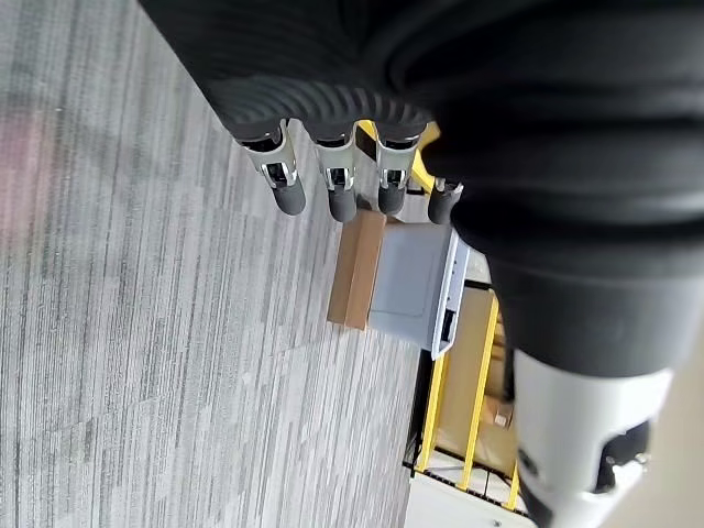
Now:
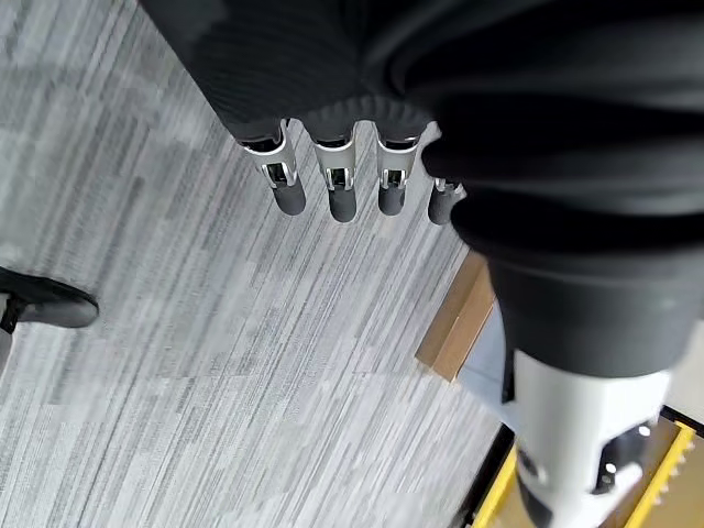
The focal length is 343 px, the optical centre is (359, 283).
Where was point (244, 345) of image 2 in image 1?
[138, 368]
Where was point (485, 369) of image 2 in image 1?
[389, 307]
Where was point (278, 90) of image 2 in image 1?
on the gripper
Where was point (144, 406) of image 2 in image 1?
[43, 469]
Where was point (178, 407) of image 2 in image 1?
[85, 456]
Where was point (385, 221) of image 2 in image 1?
[252, 198]
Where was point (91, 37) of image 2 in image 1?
out of view
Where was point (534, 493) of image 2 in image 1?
on the gripper
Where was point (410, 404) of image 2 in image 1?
[337, 364]
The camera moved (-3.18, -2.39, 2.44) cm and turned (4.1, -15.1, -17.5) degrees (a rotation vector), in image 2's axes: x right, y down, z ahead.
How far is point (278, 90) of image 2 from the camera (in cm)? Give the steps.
Same point in image 1: it moves with the camera, so can't triangulate
Depth by eye ≈ 7.9 cm
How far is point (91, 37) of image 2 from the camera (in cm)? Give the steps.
Same point in image 1: out of view, so can't triangulate
Depth by eye ≈ 41.0 cm
